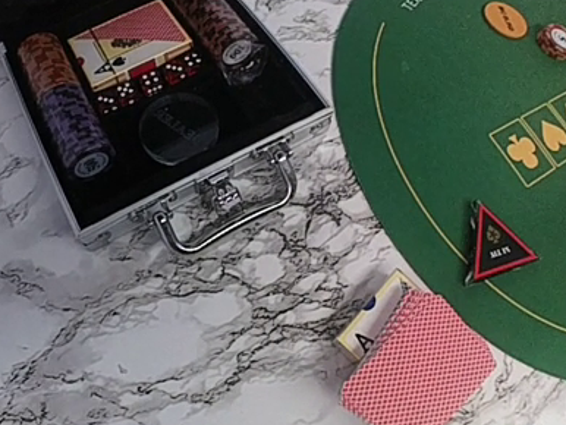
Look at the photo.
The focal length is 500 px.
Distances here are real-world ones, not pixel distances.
Q: dist the spot at pixel (182,274) to the spot at pixel (474,145)? Roughly is fine.
A: 26 cm
Q: Which sits closer to the camera, the spot at pixel (170,16) or the spot at pixel (164,345), in this frame?
A: the spot at pixel (164,345)
Q: Distance between the spot at pixel (346,186) and the spot at pixel (560,296) please
Roughly is fine.
A: 19 cm
